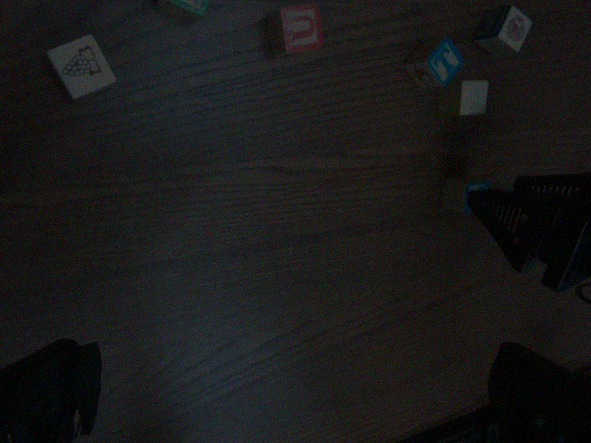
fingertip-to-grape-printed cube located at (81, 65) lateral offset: 122 mm to the left
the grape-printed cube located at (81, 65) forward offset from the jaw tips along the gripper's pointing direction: 195 mm
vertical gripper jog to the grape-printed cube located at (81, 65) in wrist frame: 51 mm up
